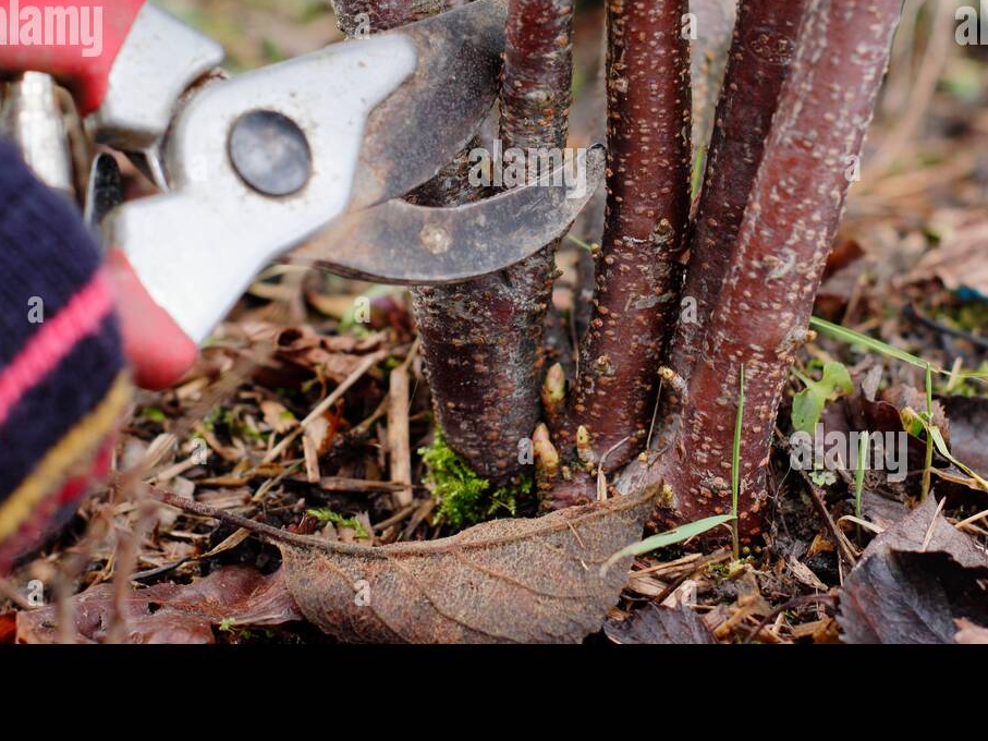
Estimate the true distance between the brown leaf on ground at (474, 580) and the red handle at (15, 25). Answer in inches. Roughly is fine. Reply in plain English.
5 inches or so.
